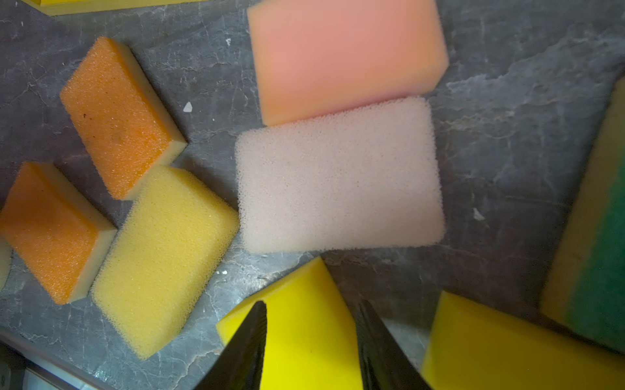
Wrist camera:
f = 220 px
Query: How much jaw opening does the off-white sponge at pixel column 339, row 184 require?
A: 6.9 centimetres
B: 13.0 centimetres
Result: A
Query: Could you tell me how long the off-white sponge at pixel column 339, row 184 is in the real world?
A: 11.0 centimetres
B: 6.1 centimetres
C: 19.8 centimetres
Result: A
